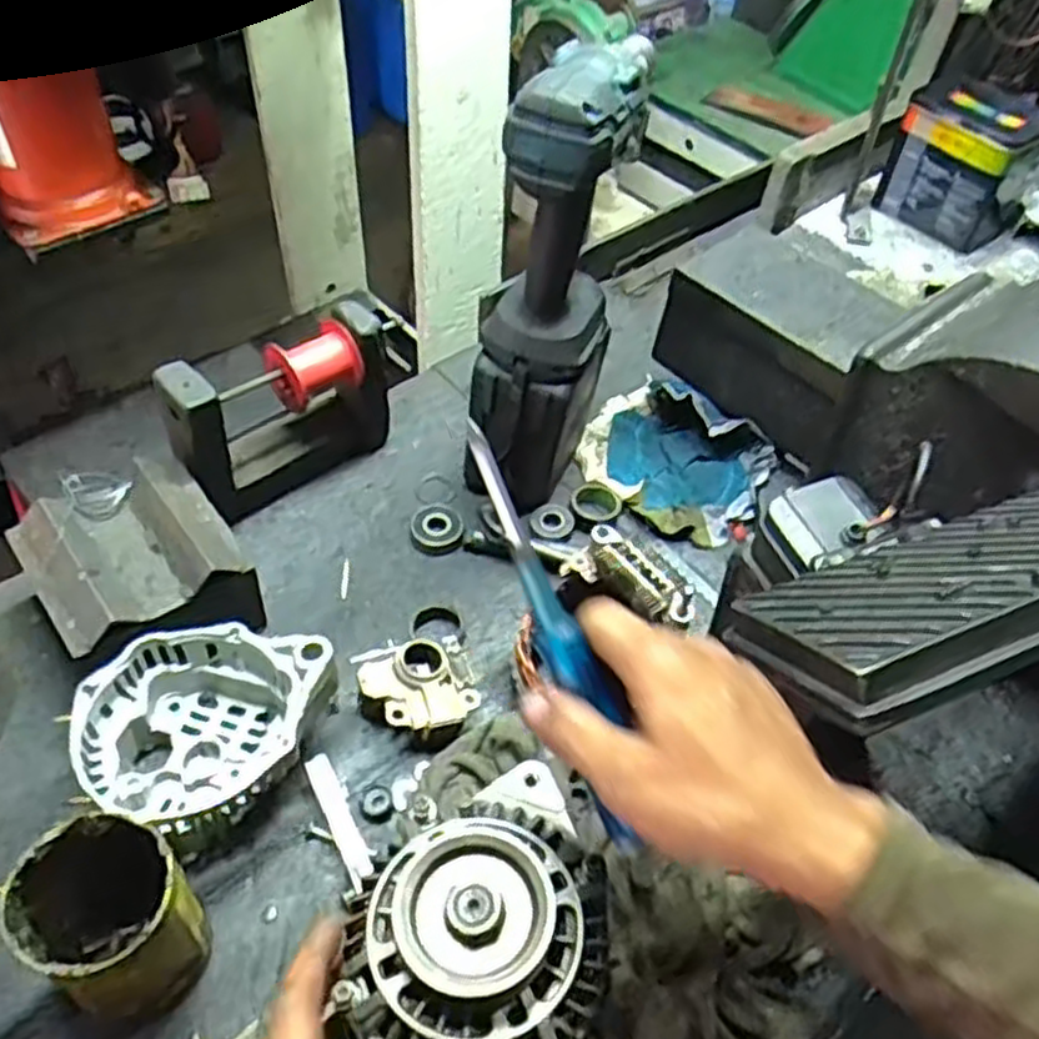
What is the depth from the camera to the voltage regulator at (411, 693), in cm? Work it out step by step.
Edge pixels: (358, 695), (481, 695)
Actual size across the view: about 8.1 cm
Size in the image = 481 - 358 = 123 px
Focal length: about 910 px
Depth = focal length * actual size / size in the image = 910 * 8.1 / 123 = 59.9 cm
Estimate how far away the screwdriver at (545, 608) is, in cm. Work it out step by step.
Edge pixels: (474, 423), (636, 849)
Actual size across the view: about 19.6 cm
Size in the image = sqrt((636 - 474)^2 + (849 - 423)^2) = 456 px
Depth = focal length * actual size / size in the image = 910 * 19.6 / 456 = 39.1 cm
